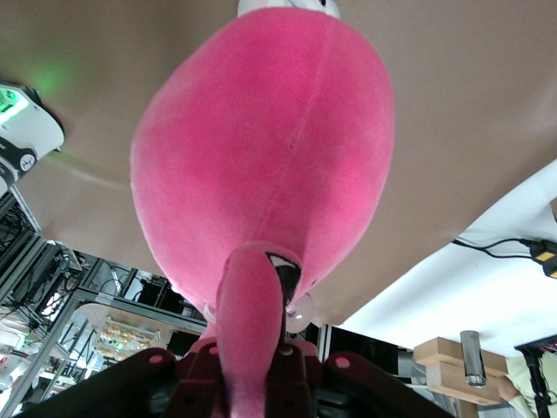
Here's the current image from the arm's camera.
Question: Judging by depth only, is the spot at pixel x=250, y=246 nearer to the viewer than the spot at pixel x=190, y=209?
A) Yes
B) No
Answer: A

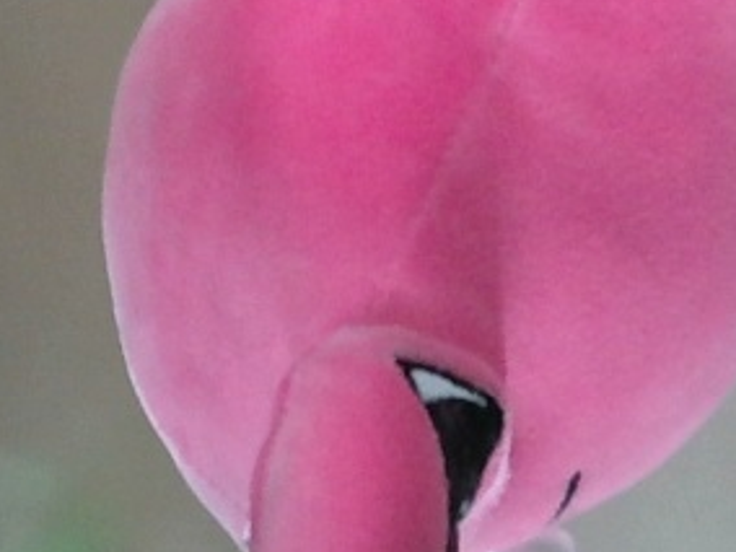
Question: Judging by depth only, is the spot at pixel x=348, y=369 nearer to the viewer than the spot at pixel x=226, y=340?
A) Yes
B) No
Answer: A

